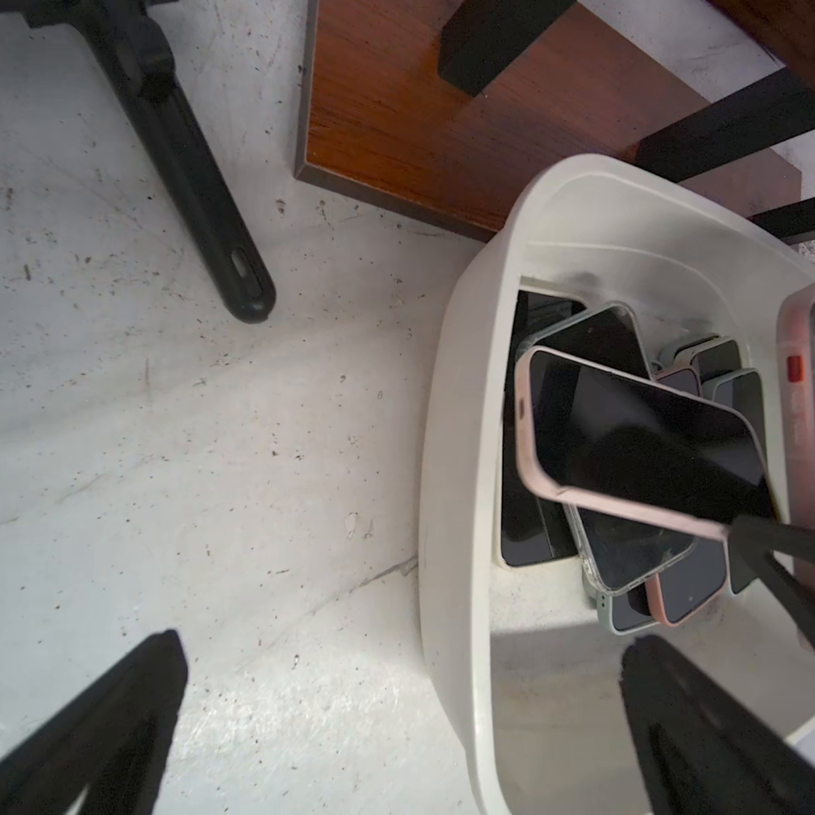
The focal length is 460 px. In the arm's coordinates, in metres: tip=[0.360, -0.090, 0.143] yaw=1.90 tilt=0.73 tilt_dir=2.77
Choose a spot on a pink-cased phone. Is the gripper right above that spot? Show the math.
Pink-cased phone: pixel (545, 487)
Going straight down, the gripper lands at: (271, 540)
Error right in the image ≈ 0.111 m
Error up in the image ≈ 0.020 m
Image right, in the arm's axes = (cos(yaw), sin(yaw)) = (cos(1.90), sin(1.90)) = (-0.323, 0.946)
Image up, in the arm's axes = (-sin(yaw), cos(yaw)) = (-0.946, -0.323)
Move = error right × image right + error up × image up = 0.111 × (-0.323, 0.946) + 0.020 × (-0.946, -0.323) = (-0.055, 0.099) m
Goal = tip + move = (0.360, -0.090) + (-0.055, 0.099) = (0.305, 0.009) m
Length of the move = √((-0.055)² + 0.099²) = 0.113 m
Lined up (within 0.02 m)? 0.113 ≥ 0.02, so no
